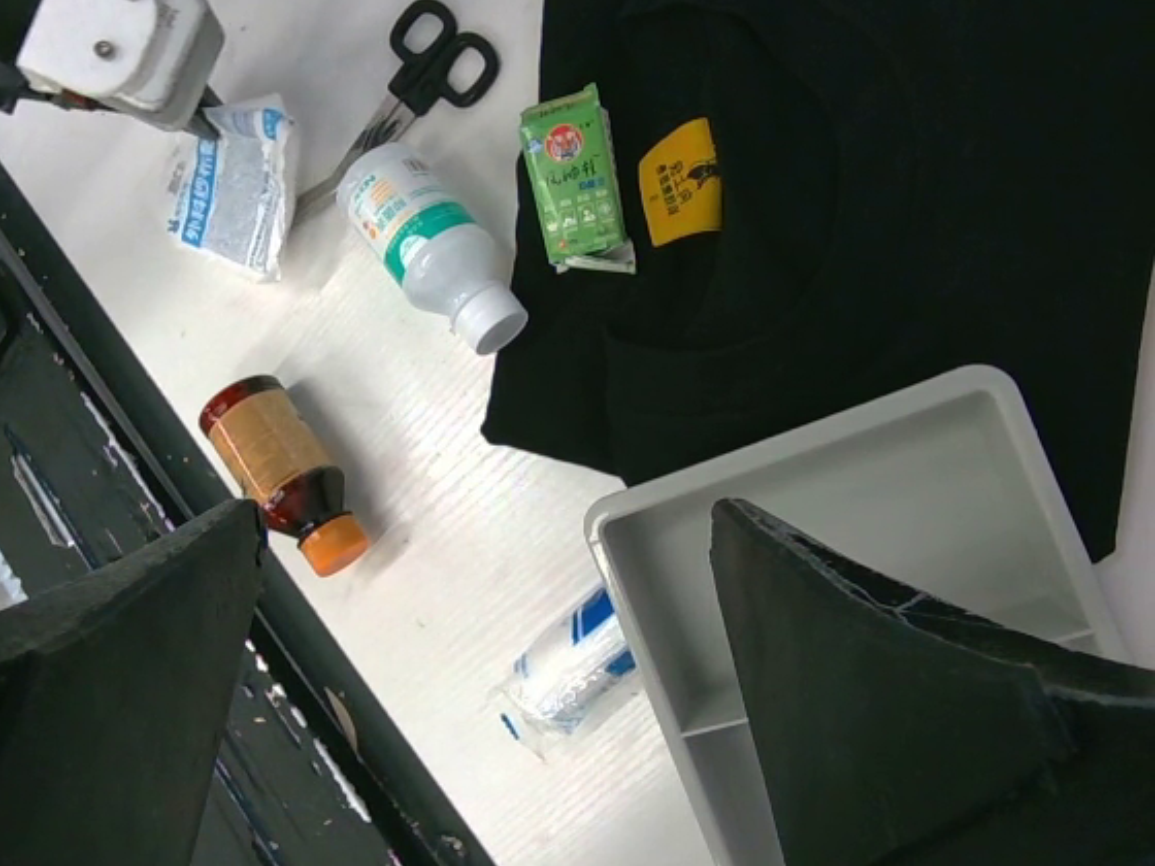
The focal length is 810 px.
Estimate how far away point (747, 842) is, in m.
0.286
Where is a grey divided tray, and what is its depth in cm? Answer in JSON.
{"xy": [929, 483], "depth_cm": 28.1}
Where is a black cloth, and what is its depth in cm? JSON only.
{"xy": [922, 95], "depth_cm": 28.2}
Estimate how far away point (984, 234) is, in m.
0.272
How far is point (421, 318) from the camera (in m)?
0.390
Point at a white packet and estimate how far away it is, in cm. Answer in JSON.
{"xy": [232, 184], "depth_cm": 40.7}
